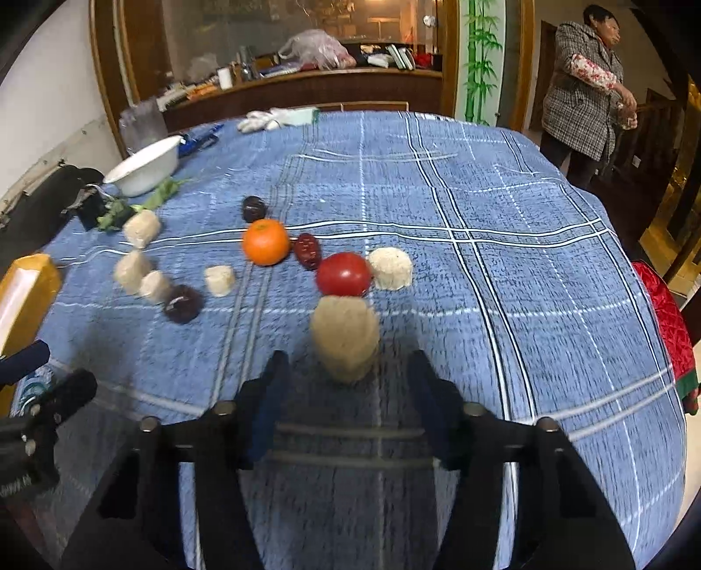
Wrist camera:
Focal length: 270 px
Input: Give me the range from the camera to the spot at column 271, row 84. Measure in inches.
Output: about 23.6 inches
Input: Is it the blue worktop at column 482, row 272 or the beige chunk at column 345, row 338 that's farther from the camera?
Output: the blue worktop
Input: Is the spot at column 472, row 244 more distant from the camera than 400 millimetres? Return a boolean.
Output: false
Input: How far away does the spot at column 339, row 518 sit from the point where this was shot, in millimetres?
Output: about 82 millimetres
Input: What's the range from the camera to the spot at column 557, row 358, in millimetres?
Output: about 118 millimetres
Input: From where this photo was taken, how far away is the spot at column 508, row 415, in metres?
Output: about 0.104 metres
